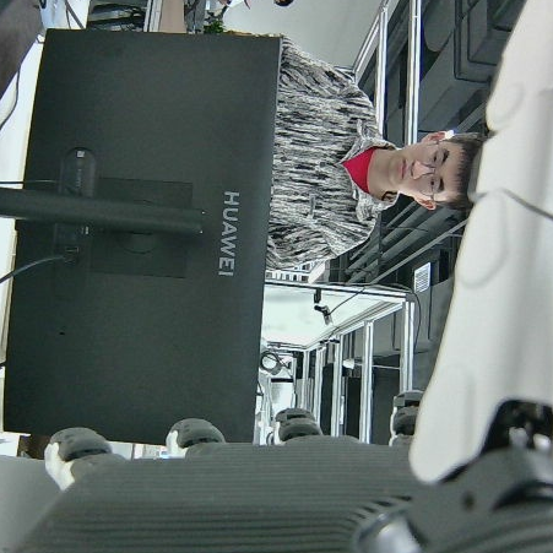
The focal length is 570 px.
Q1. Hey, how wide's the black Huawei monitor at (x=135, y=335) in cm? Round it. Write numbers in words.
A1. Thirty-one centimetres

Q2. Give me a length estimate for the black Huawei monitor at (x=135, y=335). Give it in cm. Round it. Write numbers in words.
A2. Fifty-two centimetres

